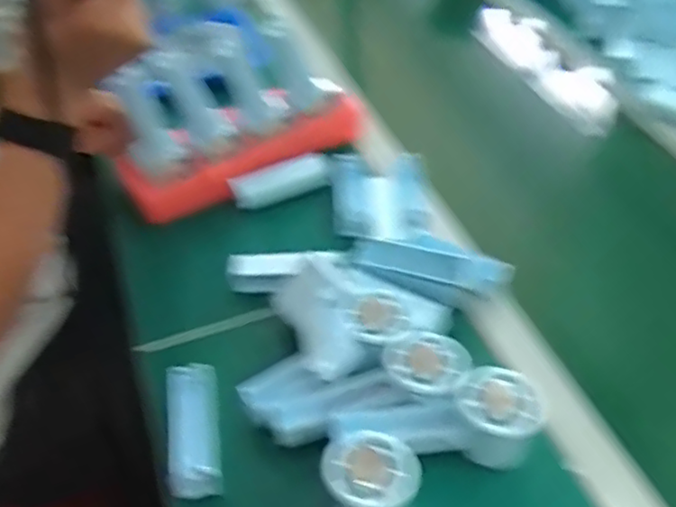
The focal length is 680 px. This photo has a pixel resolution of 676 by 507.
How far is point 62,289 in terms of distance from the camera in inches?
28.98

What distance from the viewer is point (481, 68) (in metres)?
1.173

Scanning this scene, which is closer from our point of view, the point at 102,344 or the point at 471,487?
the point at 471,487

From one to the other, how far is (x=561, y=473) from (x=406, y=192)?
0.314 m

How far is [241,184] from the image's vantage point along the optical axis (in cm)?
73.0

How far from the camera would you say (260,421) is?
535 millimetres

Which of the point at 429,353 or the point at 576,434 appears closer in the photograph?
the point at 429,353

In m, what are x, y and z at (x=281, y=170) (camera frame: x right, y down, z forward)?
(-0.062, -0.091, 0.747)

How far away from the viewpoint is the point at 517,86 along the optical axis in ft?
3.942

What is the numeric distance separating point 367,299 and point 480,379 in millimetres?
117

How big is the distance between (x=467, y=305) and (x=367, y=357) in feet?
0.484

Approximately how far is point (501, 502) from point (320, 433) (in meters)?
0.150

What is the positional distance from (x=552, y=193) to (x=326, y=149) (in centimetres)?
62.9

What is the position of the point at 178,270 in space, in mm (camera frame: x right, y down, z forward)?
(-185, 19, 794)

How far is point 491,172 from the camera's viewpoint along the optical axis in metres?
1.304

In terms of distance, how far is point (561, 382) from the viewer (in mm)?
1050

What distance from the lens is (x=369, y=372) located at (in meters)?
0.542

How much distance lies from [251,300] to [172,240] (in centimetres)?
15.2

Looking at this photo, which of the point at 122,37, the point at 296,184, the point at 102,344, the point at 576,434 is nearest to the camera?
the point at 122,37

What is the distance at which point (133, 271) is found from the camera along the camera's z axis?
0.783 m

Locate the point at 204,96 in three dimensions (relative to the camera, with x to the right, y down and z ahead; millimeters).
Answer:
(-185, -217, 939)

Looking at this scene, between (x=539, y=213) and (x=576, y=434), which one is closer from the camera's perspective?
(x=576, y=434)

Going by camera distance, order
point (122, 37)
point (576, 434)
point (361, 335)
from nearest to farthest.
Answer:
point (122, 37), point (361, 335), point (576, 434)
